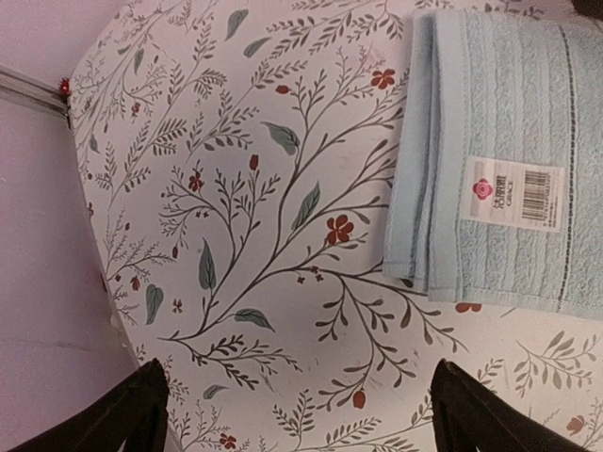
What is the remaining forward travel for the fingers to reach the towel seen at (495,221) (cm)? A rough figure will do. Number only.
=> 5
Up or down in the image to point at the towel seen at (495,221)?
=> up
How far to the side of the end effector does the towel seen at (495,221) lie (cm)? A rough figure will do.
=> 9 to the right
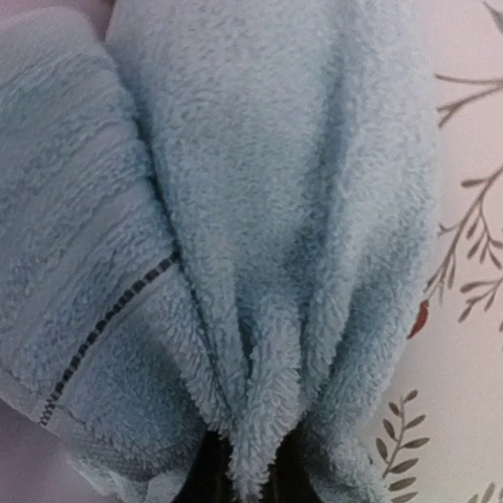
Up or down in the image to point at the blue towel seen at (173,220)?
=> up
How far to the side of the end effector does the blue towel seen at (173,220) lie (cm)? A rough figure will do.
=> 2 to the left
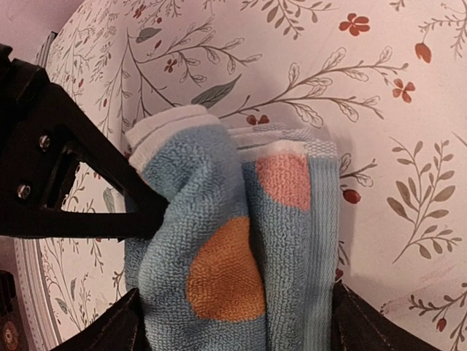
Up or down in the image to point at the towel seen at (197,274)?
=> up
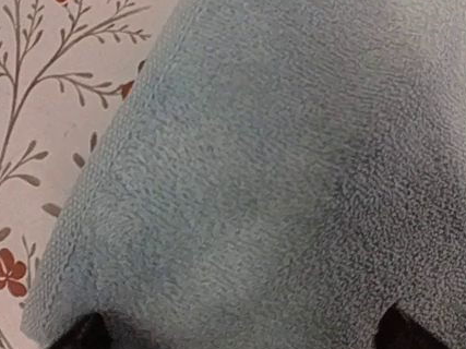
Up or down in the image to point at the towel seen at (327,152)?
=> up
